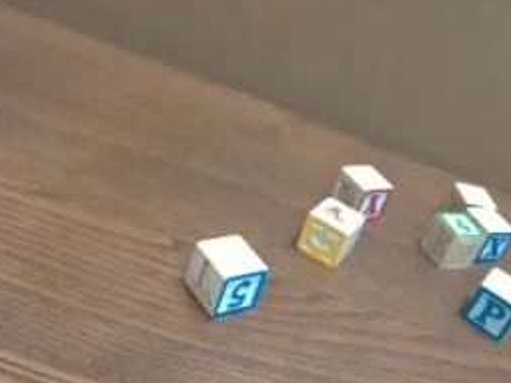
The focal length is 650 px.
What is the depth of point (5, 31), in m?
0.554
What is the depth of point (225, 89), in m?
0.611
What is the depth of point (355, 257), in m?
0.452
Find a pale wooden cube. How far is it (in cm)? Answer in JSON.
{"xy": [227, 273], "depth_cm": 34.2}
